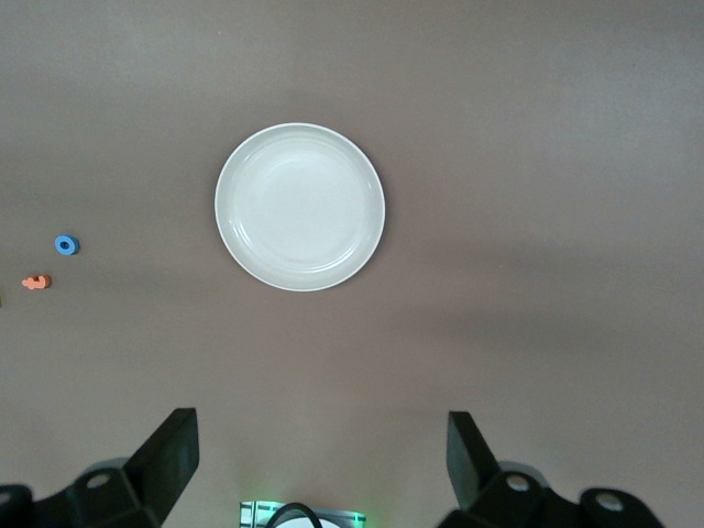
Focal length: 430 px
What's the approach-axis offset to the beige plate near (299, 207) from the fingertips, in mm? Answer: 367
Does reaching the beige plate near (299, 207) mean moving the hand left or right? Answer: left
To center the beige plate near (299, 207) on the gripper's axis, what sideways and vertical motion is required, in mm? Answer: left 53, up 89
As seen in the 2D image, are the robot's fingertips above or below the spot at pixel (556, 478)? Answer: above
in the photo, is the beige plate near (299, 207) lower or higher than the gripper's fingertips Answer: higher
